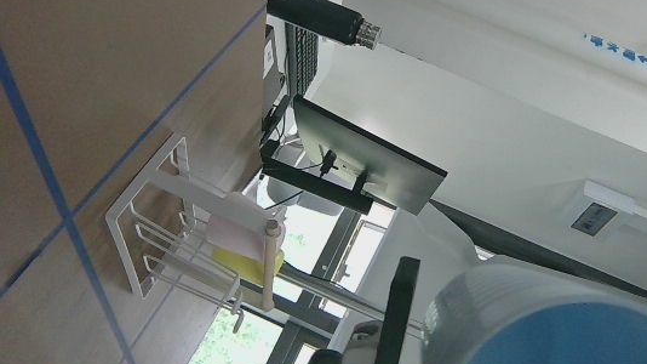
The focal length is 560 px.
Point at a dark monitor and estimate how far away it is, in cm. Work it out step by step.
Position in the image: (396, 178)
Endpoints: (298, 128), (431, 196)
Span in the image = sqrt((431 - 298)**2 + (196 - 128)**2) = 149 px
Physical span ~ 31.1 cm
Distance = focal length * physical span / span in the image = 560 * 31.1 / 149 = 116.9 cm
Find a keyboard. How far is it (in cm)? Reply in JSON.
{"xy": [299, 41], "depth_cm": 134.3}
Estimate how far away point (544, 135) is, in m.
2.50
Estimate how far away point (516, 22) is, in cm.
254.3
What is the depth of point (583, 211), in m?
2.67
